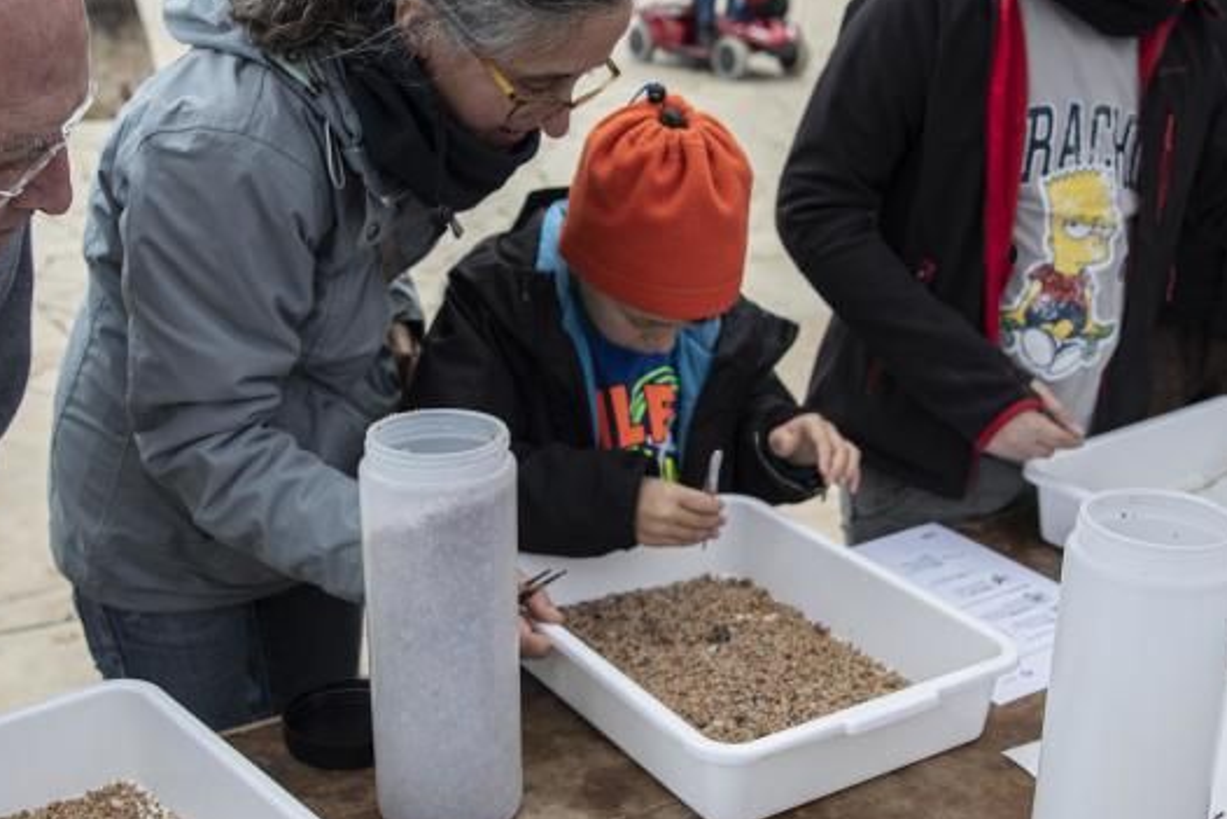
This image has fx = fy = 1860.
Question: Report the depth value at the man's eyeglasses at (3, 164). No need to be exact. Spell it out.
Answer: One hundred three centimetres

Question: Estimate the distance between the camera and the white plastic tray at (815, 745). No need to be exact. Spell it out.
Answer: One hundred fifteen centimetres

